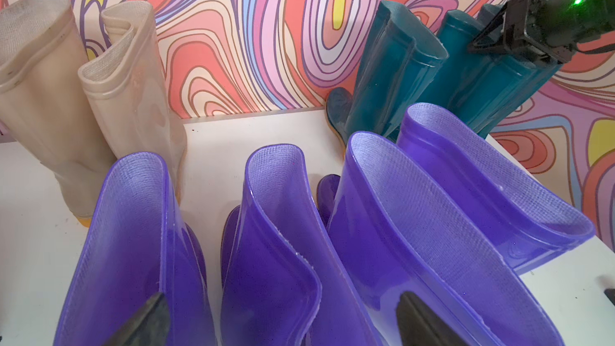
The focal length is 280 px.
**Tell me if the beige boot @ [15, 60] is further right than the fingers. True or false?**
false

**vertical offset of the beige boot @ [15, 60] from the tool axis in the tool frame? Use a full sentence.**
The up/down offset of the beige boot @ [15, 60] from the tool axis, in the gripper's frame, is 5 centimeters up.

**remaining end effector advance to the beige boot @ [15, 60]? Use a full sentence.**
Along where the gripper points, the separation between its tips and the beige boot @ [15, 60] is 18 centimeters.

